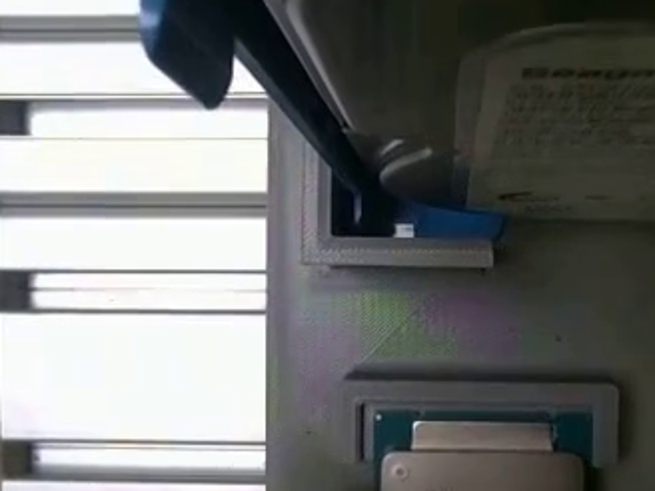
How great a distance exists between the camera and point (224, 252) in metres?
0.183

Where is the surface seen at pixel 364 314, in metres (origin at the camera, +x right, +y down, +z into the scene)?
(0.008, 0.015, 0.172)

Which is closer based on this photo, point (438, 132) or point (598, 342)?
point (438, 132)

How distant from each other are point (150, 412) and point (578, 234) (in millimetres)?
105

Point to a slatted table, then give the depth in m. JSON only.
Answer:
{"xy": [128, 394], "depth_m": 0.186}

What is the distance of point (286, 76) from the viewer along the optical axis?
0.072 metres

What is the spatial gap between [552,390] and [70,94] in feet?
0.417

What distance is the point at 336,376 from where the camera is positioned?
17.2 centimetres

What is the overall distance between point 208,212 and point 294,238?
22 mm

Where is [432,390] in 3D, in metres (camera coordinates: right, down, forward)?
(0.022, 0.030, 0.160)

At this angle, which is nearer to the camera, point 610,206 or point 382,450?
point 610,206

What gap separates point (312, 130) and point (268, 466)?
0.107 meters

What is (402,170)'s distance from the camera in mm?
105

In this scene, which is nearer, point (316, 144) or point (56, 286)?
point (316, 144)

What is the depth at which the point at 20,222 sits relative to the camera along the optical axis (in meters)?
0.192

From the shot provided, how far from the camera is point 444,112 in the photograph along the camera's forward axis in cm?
7.3

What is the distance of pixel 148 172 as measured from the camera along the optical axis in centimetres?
18.7

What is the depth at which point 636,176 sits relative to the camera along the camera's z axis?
0.102 meters
